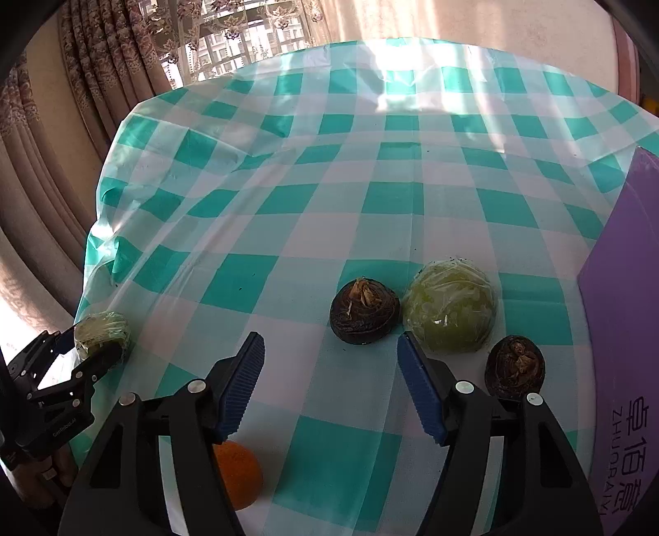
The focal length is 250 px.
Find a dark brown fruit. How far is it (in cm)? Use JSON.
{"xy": [365, 310], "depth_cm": 13.2}
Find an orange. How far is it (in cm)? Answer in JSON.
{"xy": [239, 474], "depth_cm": 8.2}
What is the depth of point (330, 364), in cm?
13.9
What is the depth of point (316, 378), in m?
0.134
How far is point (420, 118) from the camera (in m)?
0.351
